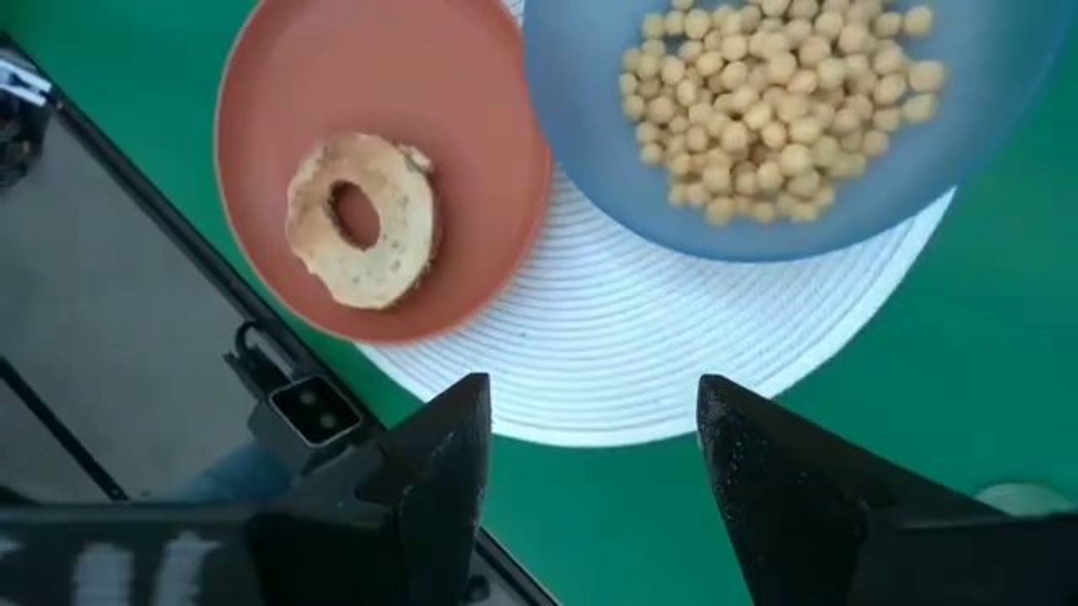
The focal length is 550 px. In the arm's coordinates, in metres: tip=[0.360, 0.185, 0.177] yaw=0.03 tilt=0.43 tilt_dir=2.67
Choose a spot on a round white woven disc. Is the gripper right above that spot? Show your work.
Round white woven disc: at (624, 317)
Going straight down, the gripper lands at: (694, 292)
Offset right in the picture: about -0.035 m
Offset up in the picture: about -0.015 m
Picture right, in the arm's axes = (cos(yaw), sin(yaw)) = (cos(0.03), sin(0.03)) = (1.000, 0.030)
Picture up, in the arm's axes = (-sin(yaw), cos(yaw)) = (-0.030, 1.000)
Move = offset right * picture right + offset up * picture up = -0.035 * (1.000, 0.030) + (-0.015) * (-0.030, 1.000) = (-0.035, -0.016) m
Target = tip + move = (0.360, 0.185) + (-0.035, -0.016) = (0.325, 0.169) m
Length of the move = sqrt((-0.035)^2 + (-0.016)^2) = 0.038 m
Lined up (within 0.02 m)? 0.038 >= 0.02, so no
